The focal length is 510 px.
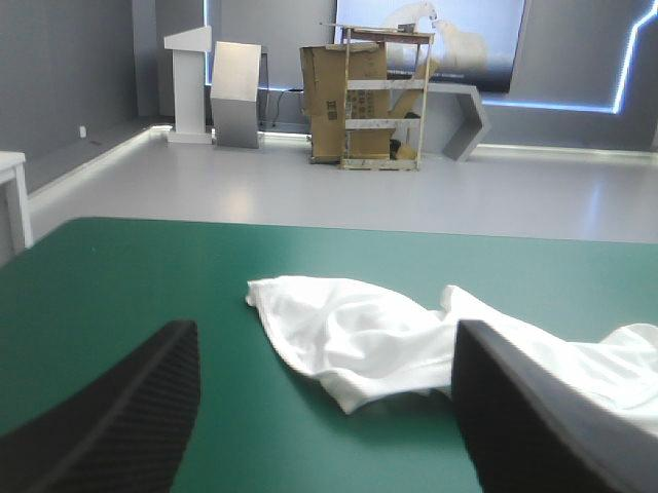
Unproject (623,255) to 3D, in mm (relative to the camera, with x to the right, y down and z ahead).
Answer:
(414, 47, 712)

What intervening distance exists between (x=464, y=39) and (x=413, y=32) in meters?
1.507

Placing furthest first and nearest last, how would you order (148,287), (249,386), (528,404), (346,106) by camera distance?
(346,106)
(148,287)
(249,386)
(528,404)

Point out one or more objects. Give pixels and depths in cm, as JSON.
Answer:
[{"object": "T-shirt", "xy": [411, 344], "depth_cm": 38.4}]

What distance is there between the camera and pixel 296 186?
398.5 cm

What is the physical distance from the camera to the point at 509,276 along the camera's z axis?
61.0 centimetres

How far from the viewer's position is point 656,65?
6.034 metres

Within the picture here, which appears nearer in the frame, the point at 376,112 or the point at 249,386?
the point at 249,386

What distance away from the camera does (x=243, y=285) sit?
54.2cm

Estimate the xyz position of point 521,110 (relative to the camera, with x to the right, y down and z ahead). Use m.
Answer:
(2.407, -1.362, 6.268)

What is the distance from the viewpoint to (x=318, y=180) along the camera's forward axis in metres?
4.256

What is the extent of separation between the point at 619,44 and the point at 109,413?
7.168 metres

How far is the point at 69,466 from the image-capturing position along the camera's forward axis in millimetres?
63

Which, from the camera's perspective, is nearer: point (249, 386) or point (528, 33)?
point (249, 386)

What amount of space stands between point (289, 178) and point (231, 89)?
1.646m

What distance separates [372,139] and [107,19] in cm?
293.0

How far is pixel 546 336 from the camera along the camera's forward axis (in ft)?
1.395

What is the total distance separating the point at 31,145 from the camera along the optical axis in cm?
380.9
